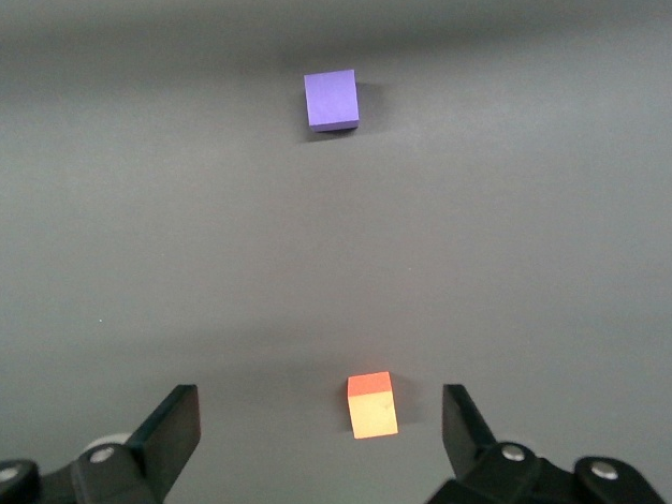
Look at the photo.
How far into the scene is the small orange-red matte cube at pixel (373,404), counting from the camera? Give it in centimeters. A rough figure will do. The camera is 55 cm from the small orange-red matte cube at pixel (373,404).
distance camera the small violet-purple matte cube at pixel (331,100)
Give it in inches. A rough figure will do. Depth: 20 in.
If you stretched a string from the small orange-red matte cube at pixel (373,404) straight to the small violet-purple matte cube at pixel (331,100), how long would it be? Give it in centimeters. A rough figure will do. Close to 39 cm.
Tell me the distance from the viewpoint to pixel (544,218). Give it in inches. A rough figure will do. It's about 22 in away.
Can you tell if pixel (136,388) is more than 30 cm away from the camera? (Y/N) Y
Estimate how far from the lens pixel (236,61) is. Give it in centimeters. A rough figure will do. 55 cm, roughly.
